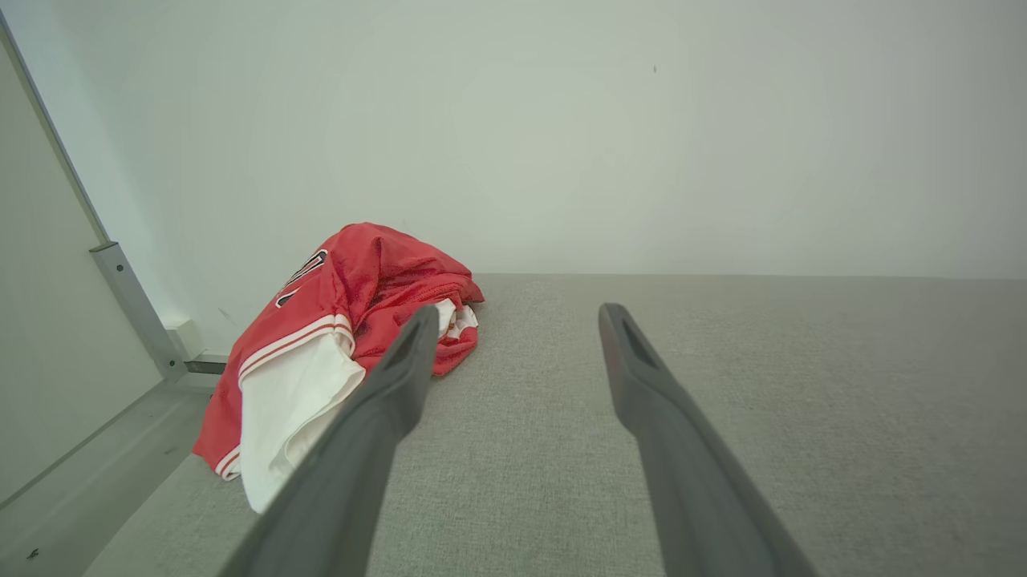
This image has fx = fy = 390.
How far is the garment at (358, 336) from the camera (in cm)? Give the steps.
True size: about 24.7 cm
Edge pixels: (222, 478), (440, 252)
Apparent size = sqrt((440 - 222)^2 + (478 - 252)^2) = 314 px
Distance = focal length * true size / apparent size = 390 * 24.7 / 314 = 30.7 cm
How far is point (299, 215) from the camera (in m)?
0.723
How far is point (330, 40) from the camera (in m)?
0.586
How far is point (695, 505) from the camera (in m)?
0.063
